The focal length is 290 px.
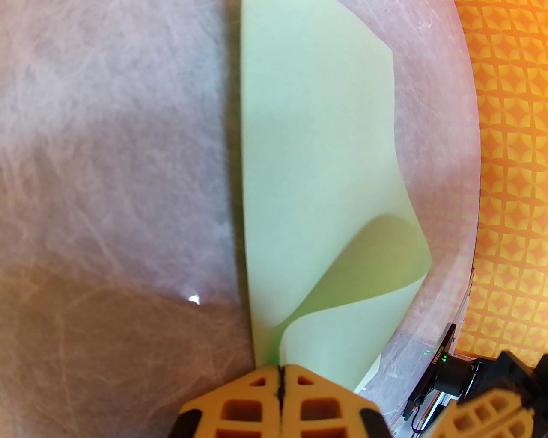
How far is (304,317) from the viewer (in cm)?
9.6

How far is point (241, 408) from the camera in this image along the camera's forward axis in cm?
7.1

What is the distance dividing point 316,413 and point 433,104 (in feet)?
0.683

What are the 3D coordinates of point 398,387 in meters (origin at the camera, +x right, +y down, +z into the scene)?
(0.129, 0.161, 0.235)

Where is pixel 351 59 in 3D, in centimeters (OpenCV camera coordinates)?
(3.2, -6.7, 9.5)

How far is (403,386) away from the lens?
0.827ft

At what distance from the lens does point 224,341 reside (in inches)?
3.00

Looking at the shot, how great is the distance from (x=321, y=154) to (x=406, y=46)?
12.0 centimetres

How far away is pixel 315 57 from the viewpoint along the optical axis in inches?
3.17

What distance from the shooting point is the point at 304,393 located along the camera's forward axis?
70 mm

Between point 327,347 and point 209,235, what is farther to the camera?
point 327,347

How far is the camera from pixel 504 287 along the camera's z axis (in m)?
0.489

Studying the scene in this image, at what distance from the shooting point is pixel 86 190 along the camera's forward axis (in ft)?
0.153

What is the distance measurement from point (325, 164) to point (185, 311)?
6.2 centimetres

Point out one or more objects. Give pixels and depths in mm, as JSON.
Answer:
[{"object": "paper", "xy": [317, 150], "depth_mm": 88}]

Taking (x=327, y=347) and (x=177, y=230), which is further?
(x=327, y=347)

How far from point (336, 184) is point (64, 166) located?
8.3cm

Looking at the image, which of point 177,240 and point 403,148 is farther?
point 403,148
